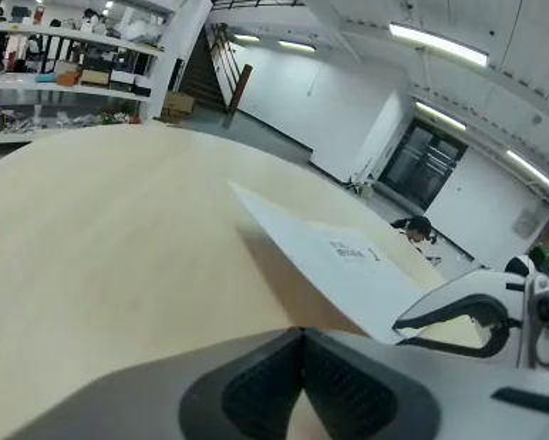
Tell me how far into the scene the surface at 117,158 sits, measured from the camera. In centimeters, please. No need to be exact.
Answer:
36 cm
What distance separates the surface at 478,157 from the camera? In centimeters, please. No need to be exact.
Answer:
405 cm
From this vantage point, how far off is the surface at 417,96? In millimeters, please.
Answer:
3822 mm
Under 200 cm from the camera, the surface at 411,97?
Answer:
nope
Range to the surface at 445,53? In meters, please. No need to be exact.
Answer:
1.90 m
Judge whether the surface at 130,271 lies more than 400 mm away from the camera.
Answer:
nope
